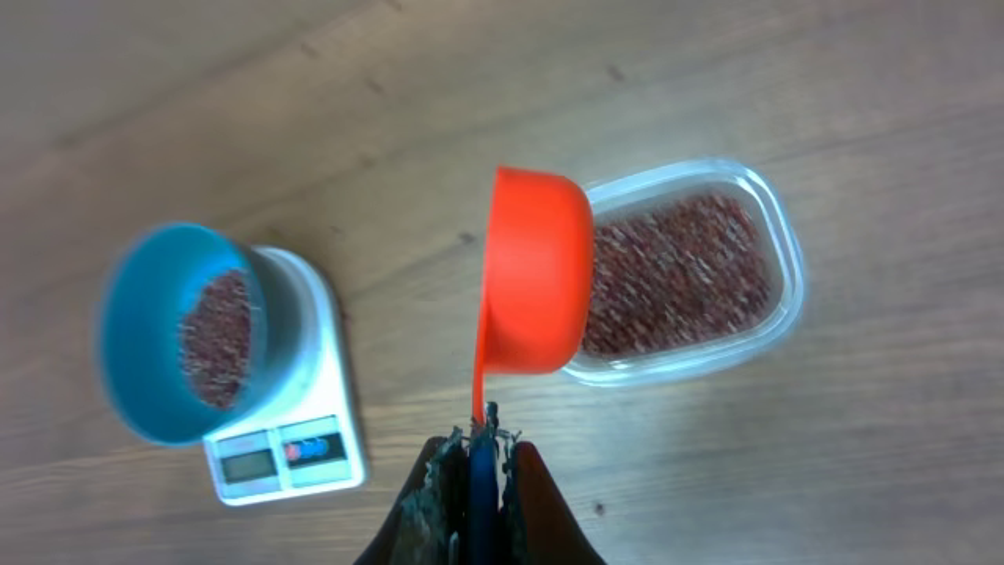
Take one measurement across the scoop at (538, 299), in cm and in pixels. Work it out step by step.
Real size ~ 2.9 cm
Opposite edges: (482, 294), (587, 304)
Size in the image = sqrt((587 - 482)**2 + (304 - 294)**2) = 105 px
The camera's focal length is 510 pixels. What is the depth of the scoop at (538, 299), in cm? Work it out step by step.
Distance = focal length * real size / size in the image = 510 * 2.9 / 105 = 14.1 cm
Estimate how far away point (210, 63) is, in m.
0.536
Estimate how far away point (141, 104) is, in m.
0.568
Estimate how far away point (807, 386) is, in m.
0.331
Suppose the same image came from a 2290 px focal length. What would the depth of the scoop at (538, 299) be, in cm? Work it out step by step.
Distance = focal length * real size / size in the image = 2290 * 2.9 / 105 = 63.2 cm
